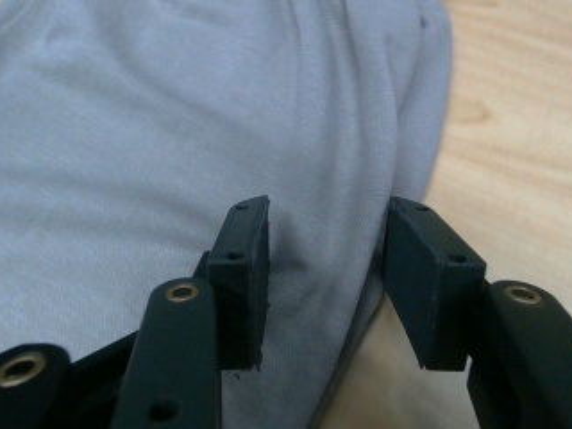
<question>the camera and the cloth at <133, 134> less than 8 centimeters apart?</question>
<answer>no</answer>
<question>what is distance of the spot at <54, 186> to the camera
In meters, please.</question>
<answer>0.110 meters</answer>
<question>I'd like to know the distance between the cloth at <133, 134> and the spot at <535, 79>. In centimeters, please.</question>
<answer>14.7 centimeters</answer>
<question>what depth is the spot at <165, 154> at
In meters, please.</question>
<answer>0.117 meters</answer>
